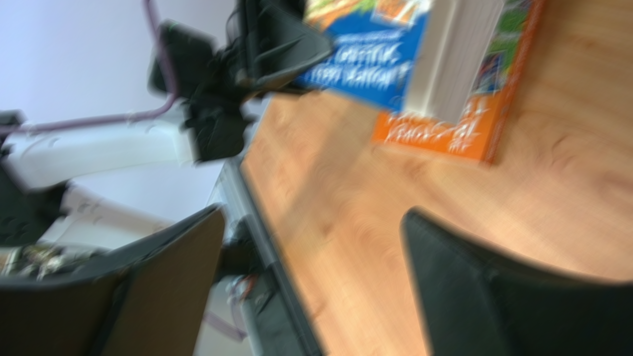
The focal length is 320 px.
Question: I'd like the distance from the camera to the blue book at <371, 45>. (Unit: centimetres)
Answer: 20.2 centimetres.

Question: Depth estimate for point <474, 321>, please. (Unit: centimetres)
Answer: 8.1 centimetres.

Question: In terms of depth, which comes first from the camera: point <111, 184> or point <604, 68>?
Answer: Point <604, 68>.

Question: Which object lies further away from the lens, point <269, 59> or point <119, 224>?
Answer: Point <119, 224>.

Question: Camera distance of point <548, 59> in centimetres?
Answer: 27.4 centimetres.

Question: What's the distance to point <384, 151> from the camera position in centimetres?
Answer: 41.1 centimetres.

